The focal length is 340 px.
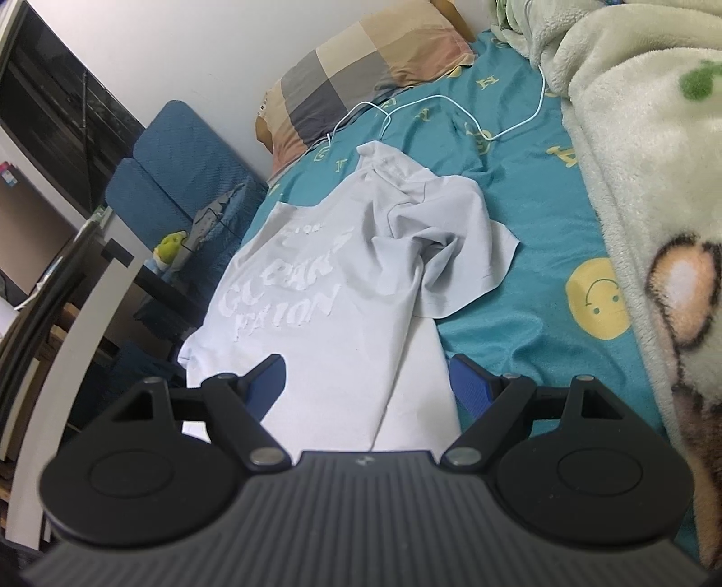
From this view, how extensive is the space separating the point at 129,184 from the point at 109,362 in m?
0.821

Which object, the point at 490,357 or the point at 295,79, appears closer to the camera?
the point at 490,357

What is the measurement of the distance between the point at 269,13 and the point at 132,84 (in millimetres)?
716

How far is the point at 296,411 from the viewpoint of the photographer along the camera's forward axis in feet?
0.965

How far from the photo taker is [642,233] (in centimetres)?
11.9

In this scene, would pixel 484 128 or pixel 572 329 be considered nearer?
pixel 572 329

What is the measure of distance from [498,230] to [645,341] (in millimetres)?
191

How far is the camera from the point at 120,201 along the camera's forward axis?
51.68 inches

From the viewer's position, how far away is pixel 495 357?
0.727 feet

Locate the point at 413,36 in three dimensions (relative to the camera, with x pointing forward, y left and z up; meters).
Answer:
(0.786, -0.136, 0.708)

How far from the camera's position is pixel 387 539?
3.7 cm

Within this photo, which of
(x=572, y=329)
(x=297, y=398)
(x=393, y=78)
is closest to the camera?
(x=572, y=329)

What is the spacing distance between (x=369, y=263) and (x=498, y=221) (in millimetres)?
143

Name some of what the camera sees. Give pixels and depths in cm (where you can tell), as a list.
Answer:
- white cable (468, 114)
- fleece blanket (650, 190)
- checked pillow (361, 76): 85.6 cm
- blue chair (180, 180): 130.2 cm

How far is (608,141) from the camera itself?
151 mm

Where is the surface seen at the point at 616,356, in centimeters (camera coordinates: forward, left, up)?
(19.0, -18.0, -5.5)

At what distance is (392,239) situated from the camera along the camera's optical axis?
327 millimetres

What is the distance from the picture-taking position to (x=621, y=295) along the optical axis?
209mm
